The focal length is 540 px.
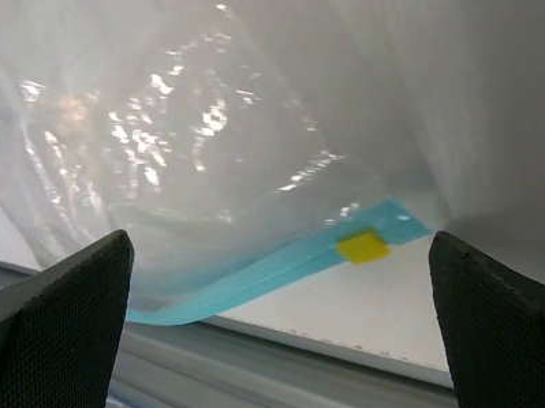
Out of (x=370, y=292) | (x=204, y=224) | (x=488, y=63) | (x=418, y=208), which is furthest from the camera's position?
(x=204, y=224)

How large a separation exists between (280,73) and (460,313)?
0.09 meters

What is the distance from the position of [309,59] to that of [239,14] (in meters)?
0.03

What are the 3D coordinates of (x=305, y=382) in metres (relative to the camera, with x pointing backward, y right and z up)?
(-0.216, 0.013, -0.073)

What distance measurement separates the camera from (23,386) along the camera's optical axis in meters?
0.09

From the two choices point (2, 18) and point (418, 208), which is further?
point (2, 18)

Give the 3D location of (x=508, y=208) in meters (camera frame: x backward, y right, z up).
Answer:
(-0.132, 0.059, -0.001)

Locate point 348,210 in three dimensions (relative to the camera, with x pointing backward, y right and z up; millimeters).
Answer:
(-166, 24, -2)

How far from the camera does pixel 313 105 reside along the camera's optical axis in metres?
0.16

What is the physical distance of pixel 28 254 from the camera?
0.38 meters

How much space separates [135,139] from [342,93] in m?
0.11

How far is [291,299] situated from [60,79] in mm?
156

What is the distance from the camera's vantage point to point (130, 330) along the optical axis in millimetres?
313

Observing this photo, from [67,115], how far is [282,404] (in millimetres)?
172

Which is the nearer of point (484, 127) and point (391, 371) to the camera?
point (484, 127)

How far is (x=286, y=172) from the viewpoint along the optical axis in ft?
0.59

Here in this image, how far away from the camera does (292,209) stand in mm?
183

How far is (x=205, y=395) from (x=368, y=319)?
13.2cm

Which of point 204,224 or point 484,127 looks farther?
point 204,224

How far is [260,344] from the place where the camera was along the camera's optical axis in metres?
0.23

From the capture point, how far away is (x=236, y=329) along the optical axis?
0.24m

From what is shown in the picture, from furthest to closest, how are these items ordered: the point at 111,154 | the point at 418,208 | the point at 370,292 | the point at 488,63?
the point at 111,154
the point at 370,292
the point at 418,208
the point at 488,63

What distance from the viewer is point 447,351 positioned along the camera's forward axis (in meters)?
0.14
